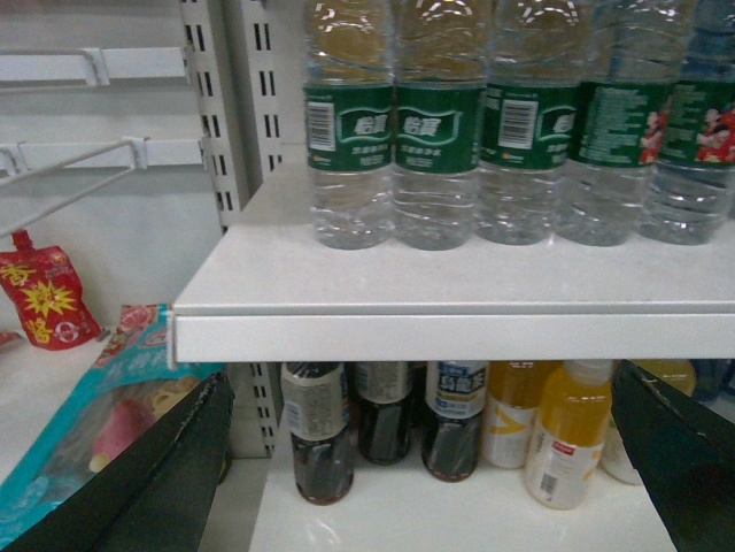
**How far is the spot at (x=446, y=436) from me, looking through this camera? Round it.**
0.48 metres

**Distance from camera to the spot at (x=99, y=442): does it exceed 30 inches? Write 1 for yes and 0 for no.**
0

